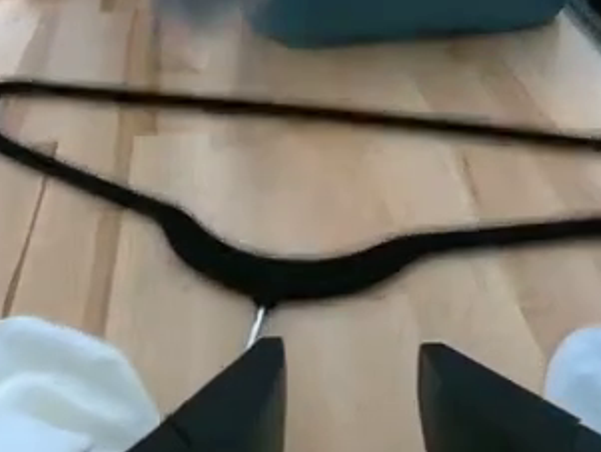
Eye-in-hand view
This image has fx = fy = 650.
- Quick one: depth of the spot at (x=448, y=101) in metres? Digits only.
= 0.411
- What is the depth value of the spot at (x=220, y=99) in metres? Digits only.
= 0.413
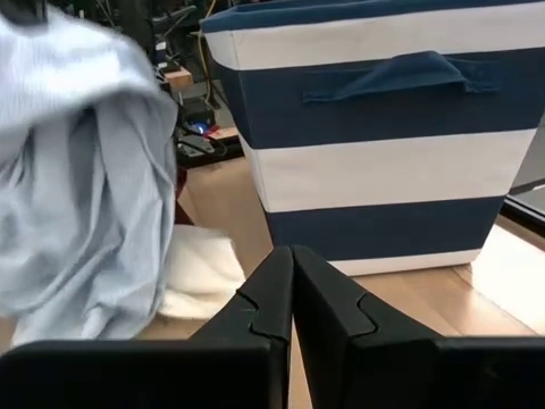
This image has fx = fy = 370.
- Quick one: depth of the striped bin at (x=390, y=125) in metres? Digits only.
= 0.296
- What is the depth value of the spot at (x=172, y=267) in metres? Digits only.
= 0.372
